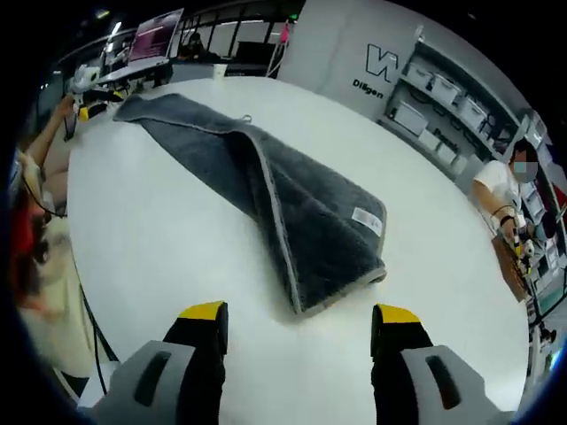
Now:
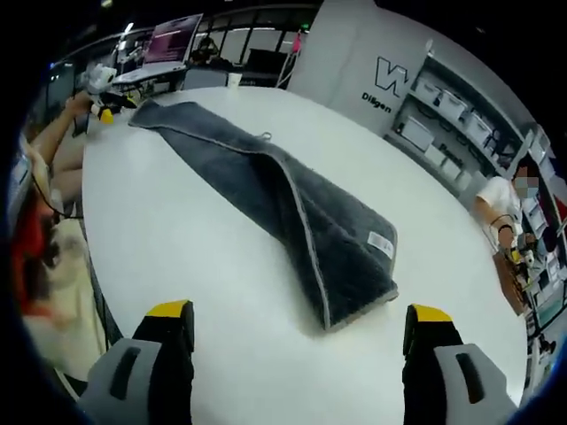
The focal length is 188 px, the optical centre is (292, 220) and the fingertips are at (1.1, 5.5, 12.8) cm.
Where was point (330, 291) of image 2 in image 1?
[300, 268]
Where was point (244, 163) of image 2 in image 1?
[220, 144]
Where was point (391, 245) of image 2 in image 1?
[379, 222]
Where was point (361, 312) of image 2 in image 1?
[340, 293]
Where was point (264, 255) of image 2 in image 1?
[238, 236]
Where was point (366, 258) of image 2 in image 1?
[345, 231]
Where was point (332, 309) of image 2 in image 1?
[305, 289]
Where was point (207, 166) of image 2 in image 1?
[185, 150]
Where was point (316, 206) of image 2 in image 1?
[292, 181]
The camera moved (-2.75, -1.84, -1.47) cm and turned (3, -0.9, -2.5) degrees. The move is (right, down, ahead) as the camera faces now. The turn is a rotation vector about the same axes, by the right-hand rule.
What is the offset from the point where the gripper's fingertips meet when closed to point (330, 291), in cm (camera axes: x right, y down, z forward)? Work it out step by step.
Match in image 1: (300, 268)
Lens distortion: too large to triangulate
Estimated depth ≈ 18.7 cm
Right of the camera ≈ 4.0 cm
Down from the camera ≈ 7.6 cm
From the fingertips = (right, down, depth) − fingertips = (4.0, 7.6, 18.7) − (1.1, 5.5, 12.8) = (2.9, 2.1, 5.9) cm
If I closed now, would that point be between the fingertips? no
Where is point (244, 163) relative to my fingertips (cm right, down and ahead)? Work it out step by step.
Match in image 1: (220, 144)
Lens distortion: too large to triangulate
Estimated depth ≈ 30.3 cm
Right of the camera ≈ -8.2 cm
Down from the camera ≈ -9.7 cm
From the fingertips = (right, down, depth) − fingertips = (-8.2, -9.7, 30.3) − (1.1, 5.5, 12.8) = (-9.3, -15.2, 17.5) cm
If I closed now, would that point be between the fingertips? no
